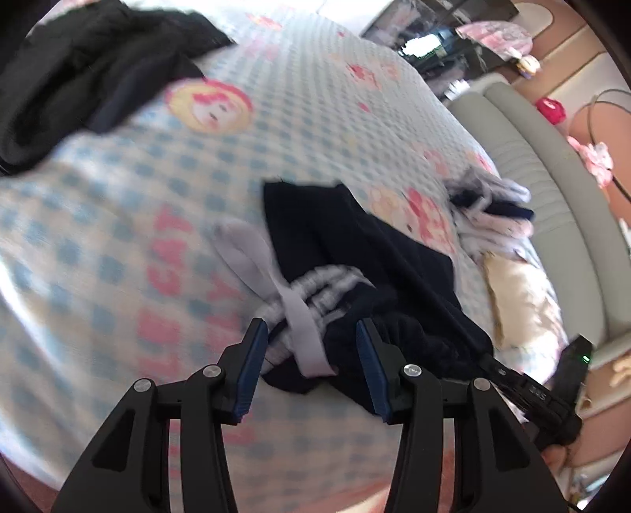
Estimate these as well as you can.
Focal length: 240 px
which farther the checked bedspread at (118,221) vs the spot at (471,249) ... The spot at (471,249).
the spot at (458,107) range from camera ... 101.6 centimeters.
camera proximity the spot at (228,352) vs the spot at (249,57) ... The spot at (228,352).
